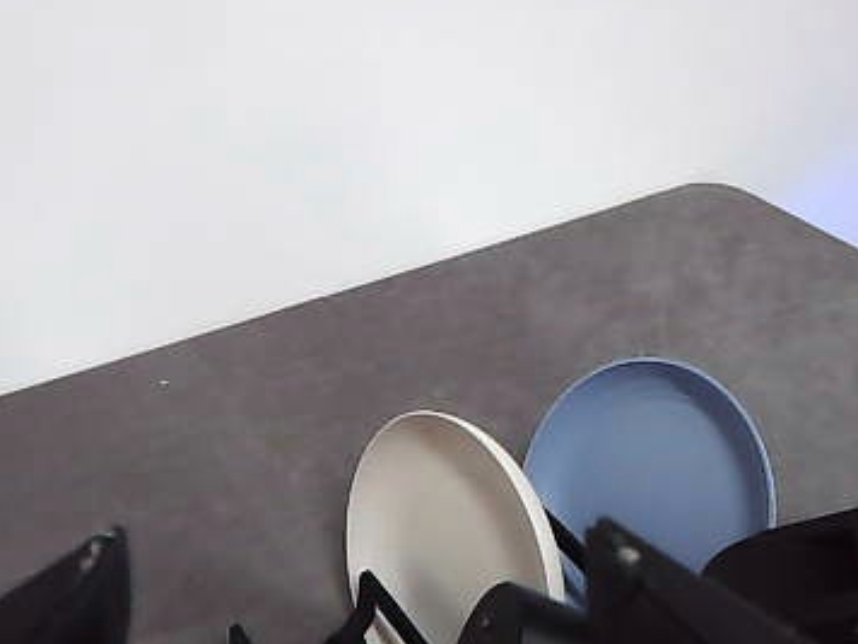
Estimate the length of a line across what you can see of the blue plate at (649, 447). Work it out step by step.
Actual span ≈ 15.0 cm
Edge pixels: (564, 523), (744, 409)
Span in the image = sqrt((744 - 564)^2 + (523 - 409)^2) = 213 px
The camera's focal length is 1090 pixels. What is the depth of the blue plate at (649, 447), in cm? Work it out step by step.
Distance = focal length * actual span / span in the image = 1090 * 15.0 / 213 = 76.8 cm
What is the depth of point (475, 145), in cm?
109.6
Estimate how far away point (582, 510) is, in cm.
76.1
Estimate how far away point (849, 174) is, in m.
1.430
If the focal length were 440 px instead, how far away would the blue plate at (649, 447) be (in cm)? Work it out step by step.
Distance = focal length * actual span / span in the image = 440 * 15.0 / 213 = 31.0 cm
